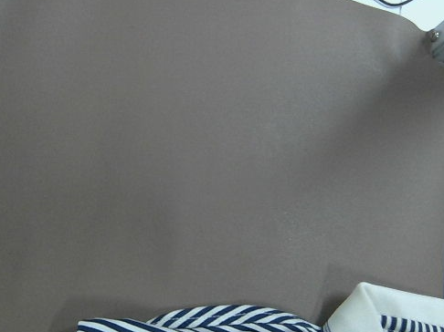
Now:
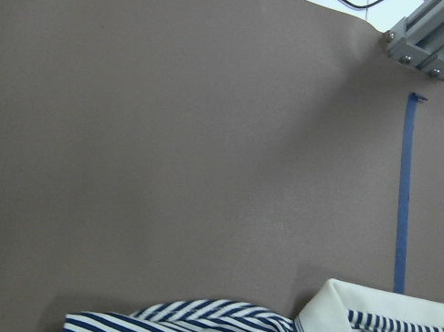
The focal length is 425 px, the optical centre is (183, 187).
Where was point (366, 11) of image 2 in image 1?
[400, 9]
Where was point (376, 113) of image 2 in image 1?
[421, 117]
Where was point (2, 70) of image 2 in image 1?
[27, 73]
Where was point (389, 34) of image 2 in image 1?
[434, 33]
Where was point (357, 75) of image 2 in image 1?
[400, 76]
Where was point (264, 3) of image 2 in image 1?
[300, 0]
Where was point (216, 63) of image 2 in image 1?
[251, 64]
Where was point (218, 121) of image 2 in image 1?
[254, 127]
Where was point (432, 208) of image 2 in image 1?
out of view
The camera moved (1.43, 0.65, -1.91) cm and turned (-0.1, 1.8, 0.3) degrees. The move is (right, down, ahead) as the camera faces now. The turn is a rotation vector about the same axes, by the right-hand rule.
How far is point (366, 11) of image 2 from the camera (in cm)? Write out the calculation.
Match in image 1: (400, 9)
Lens distortion: small
Without the rotation = (400, 9) rotated by (0.1, -1.8, -0.3) degrees = (383, 10)
Parallax in x = 383 - 366 = 17 px
Pixels from centre = 383 - 183 = 200 px
Depth = (focal length * move right - pixels from centre * move ahead) / parallax = (425 * 1.43 - 200 * (-1.91)) / 17 = (607.75 - (-382)) / 17 = 989.75 / 17 = 58.2 cm
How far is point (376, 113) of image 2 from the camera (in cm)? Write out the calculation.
Match in image 1: (421, 117)
Lens distortion: small
Without the rotation = (421, 117) rotated by (0.1, -1.8, -0.3) degrees = (403, 116)
Parallax in x = 403 - 376 = 27 px
Pixels from centre = 403 - 183 = 220 px
Depth = (focal length * move right - pixels from centre * move ahead) / parallax = (425 * 1.43 - 220 * (-1.91)) / 27 = (607.75 - (-420.2)) / 27 = 1027.95 / 27 = 38.1 cm
